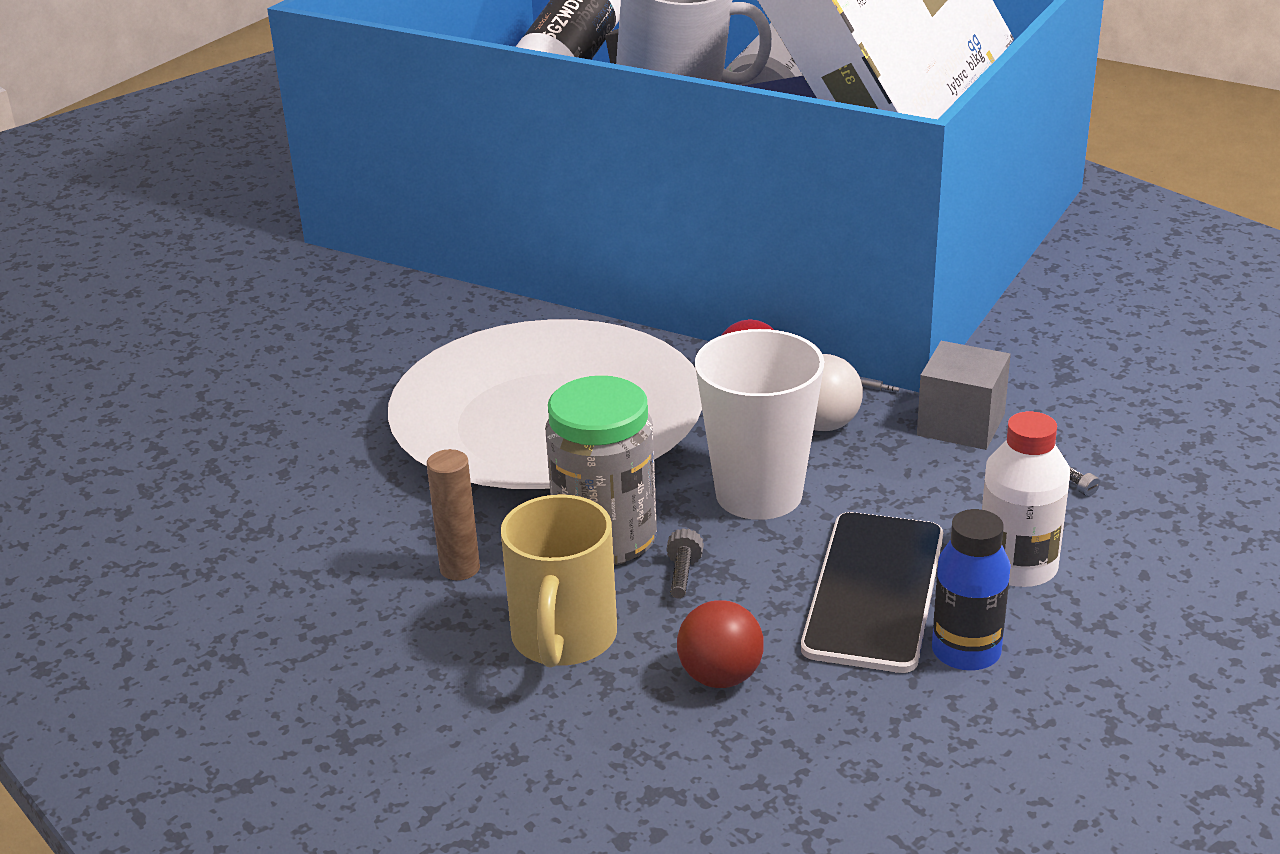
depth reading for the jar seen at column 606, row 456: 1.1 meters.
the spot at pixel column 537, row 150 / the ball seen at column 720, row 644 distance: 0.5 meters.
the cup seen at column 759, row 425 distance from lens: 1.1 meters.
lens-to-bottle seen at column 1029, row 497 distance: 1.1 meters.
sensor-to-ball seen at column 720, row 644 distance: 1.0 meters.
